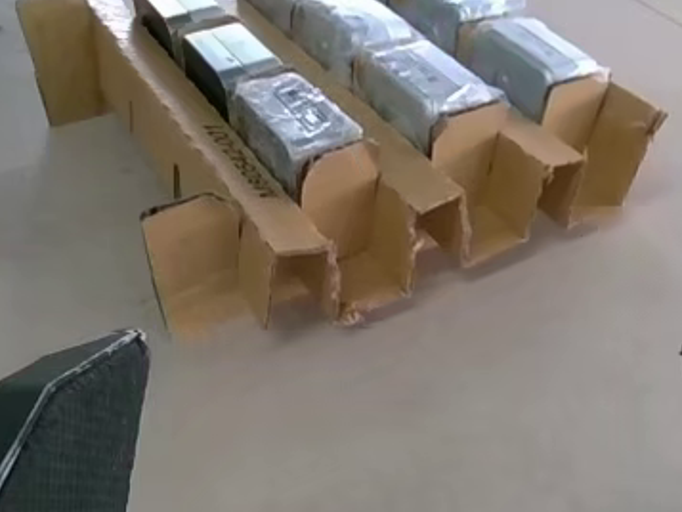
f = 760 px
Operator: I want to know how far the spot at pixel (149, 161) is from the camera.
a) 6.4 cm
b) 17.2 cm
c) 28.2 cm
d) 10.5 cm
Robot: c) 28.2 cm
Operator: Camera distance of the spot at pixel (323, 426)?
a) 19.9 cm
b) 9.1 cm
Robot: a) 19.9 cm
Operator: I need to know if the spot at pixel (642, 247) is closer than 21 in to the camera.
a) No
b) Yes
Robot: b) Yes
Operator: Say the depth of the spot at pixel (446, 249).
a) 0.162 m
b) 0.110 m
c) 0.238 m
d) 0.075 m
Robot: c) 0.238 m
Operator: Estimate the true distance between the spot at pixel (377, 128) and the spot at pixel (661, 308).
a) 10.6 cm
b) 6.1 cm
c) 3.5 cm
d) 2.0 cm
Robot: a) 10.6 cm
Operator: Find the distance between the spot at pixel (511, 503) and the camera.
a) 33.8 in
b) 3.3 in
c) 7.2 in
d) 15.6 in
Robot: c) 7.2 in
